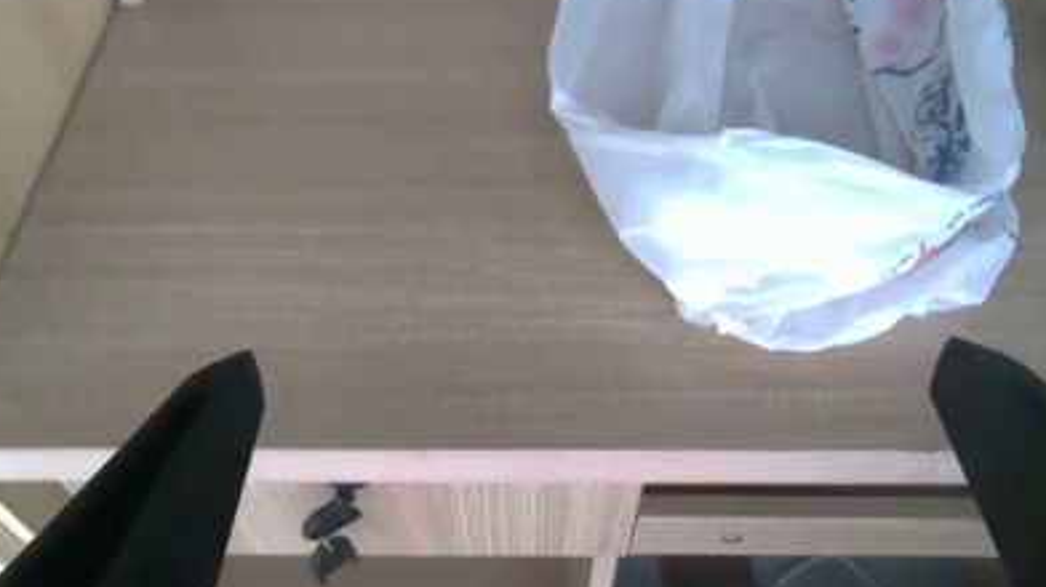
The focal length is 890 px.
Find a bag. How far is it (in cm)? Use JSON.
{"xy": [788, 113], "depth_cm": 48.5}
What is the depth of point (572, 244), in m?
0.44
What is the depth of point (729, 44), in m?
0.51
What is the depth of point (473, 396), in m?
0.39
